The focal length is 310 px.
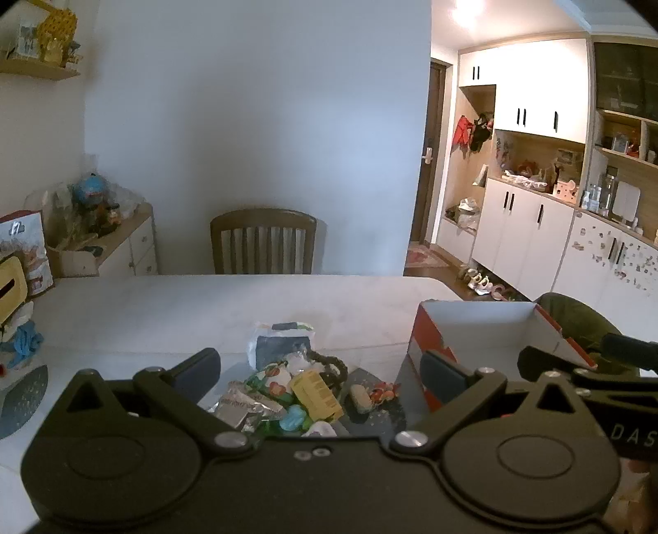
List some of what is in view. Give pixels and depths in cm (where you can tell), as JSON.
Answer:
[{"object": "beige eraser-like block", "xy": [359, 397], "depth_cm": 43.8}, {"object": "small red toy", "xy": [385, 390], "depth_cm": 47.2}, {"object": "wooden chair", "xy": [263, 242], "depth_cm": 141.6}, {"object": "dark bead string", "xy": [331, 364]}, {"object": "white table", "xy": [206, 304], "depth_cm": 72.5}, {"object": "white-and-navy pouch", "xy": [280, 343], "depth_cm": 52.4}]

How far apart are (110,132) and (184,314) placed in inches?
47.71

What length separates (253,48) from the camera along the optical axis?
1.10 metres

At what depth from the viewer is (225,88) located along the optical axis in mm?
1163

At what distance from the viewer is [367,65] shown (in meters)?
1.20

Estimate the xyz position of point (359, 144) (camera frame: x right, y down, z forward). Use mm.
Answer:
(155, -612, 1340)

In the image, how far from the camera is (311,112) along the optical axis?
4.144ft

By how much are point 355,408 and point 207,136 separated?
1.32 metres

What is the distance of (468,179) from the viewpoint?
302.0 cm

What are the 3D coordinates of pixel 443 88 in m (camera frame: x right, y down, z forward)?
(1.341, -2.122, 2.819)

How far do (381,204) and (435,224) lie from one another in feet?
6.84

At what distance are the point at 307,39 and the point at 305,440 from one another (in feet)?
5.13

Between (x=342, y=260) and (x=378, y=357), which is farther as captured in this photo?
(x=342, y=260)

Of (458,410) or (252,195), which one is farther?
(252,195)

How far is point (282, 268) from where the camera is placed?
1470mm

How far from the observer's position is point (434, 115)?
9.629ft

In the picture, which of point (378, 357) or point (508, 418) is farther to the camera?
point (378, 357)

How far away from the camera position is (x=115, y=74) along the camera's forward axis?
1004mm
